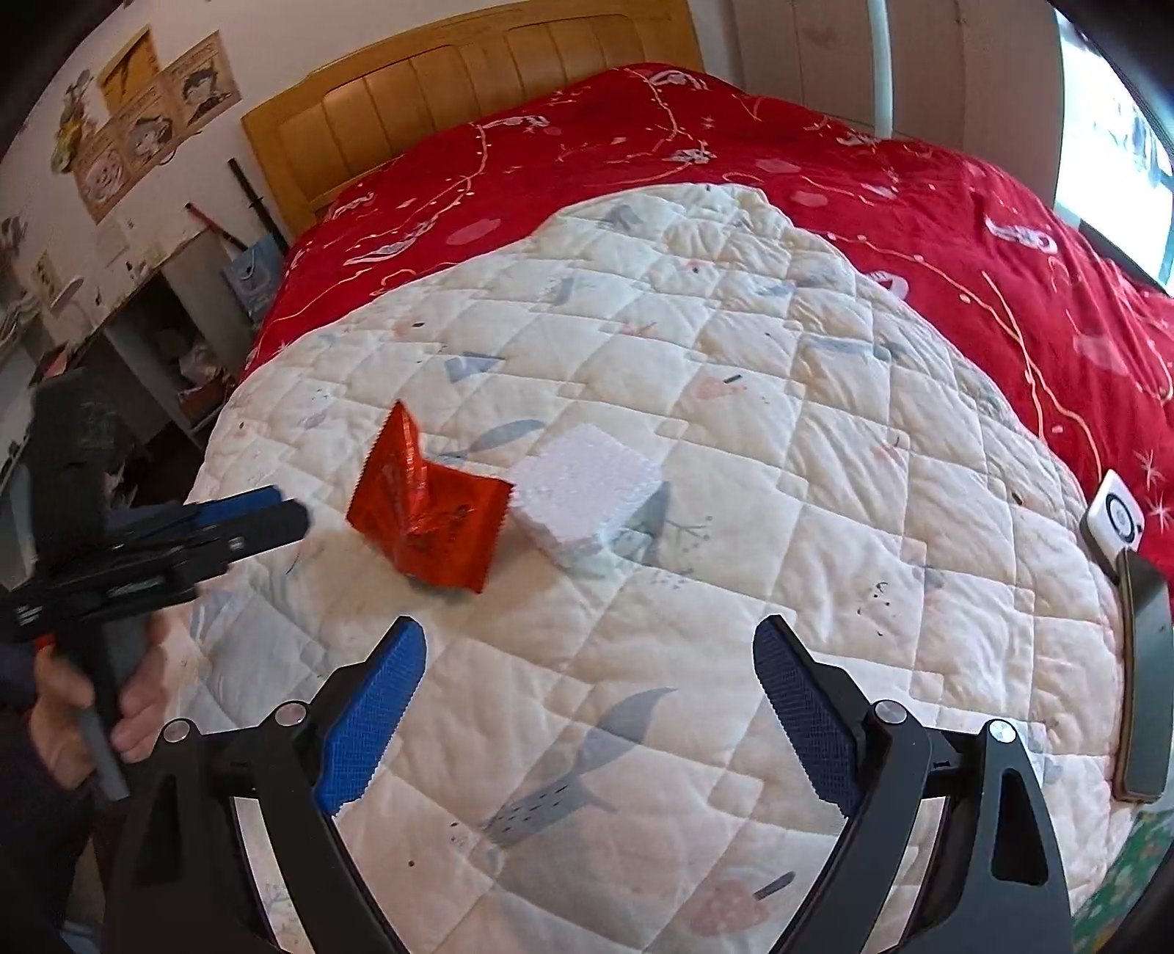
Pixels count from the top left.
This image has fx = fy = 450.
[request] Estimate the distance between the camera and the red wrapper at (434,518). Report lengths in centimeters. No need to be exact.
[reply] 21 cm from the camera.
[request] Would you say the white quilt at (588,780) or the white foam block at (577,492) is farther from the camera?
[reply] The white foam block is further.
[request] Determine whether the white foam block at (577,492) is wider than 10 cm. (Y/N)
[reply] N.
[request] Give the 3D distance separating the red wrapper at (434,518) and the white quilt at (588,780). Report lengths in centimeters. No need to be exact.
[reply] That's roughly 14 cm.
